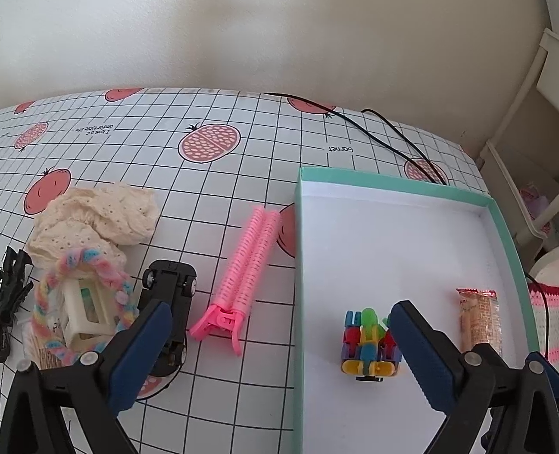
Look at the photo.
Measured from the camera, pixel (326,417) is 0.133 metres away.
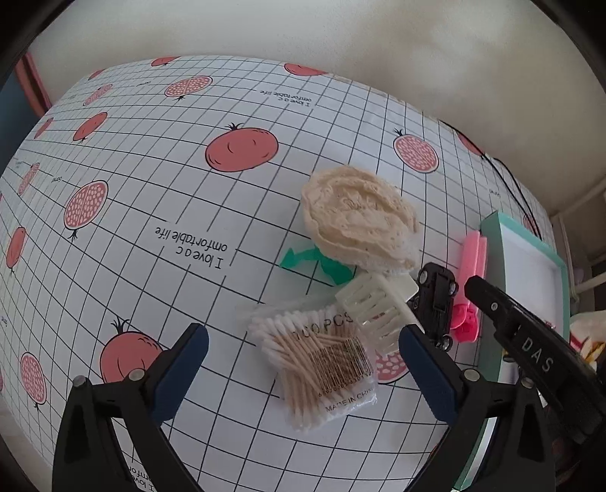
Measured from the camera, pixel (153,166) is 0.179 metres away.
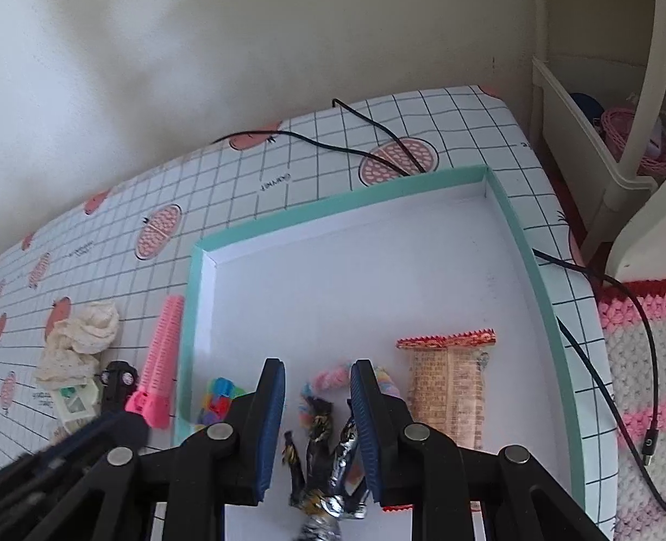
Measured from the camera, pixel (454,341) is 0.169 metres away.
